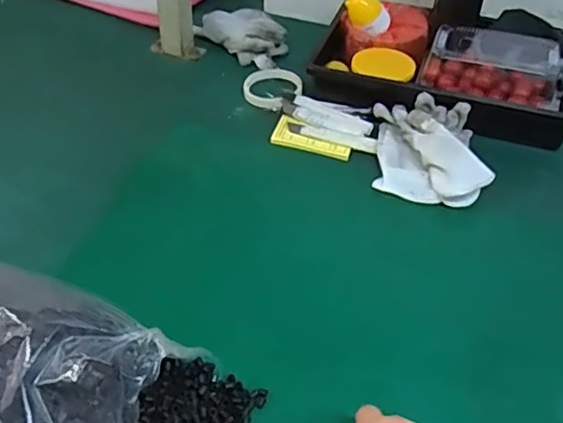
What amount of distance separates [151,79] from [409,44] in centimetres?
39.4

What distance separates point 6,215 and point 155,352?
1.073 ft

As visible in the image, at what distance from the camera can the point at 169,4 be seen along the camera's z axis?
0.91m

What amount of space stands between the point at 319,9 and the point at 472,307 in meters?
0.69

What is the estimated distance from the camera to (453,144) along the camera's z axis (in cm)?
74.6

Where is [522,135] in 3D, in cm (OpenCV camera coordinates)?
(32.0, -10.1, 78.8)

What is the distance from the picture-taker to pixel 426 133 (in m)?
0.77

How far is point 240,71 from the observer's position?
944 mm

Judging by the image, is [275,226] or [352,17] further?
[352,17]

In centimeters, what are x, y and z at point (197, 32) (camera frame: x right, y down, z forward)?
(-14.4, -30.4, 98.7)

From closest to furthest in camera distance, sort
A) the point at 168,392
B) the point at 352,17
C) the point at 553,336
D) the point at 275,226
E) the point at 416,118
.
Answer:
1. the point at 168,392
2. the point at 553,336
3. the point at 275,226
4. the point at 416,118
5. the point at 352,17

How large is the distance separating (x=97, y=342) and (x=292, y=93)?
49.6 cm

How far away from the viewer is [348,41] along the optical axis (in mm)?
901

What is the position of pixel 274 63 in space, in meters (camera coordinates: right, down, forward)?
(-0.012, -0.243, 0.957)

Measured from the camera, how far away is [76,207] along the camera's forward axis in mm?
666

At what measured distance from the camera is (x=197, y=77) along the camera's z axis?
91.4cm

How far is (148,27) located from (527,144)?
647 mm

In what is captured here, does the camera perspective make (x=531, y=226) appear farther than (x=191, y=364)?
Yes

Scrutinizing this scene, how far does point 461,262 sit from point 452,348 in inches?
4.29

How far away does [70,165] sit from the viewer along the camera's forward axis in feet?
2.36

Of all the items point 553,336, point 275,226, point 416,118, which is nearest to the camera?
point 553,336

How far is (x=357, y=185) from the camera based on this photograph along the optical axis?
2.395 feet

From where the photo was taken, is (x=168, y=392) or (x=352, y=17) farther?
(x=352, y=17)
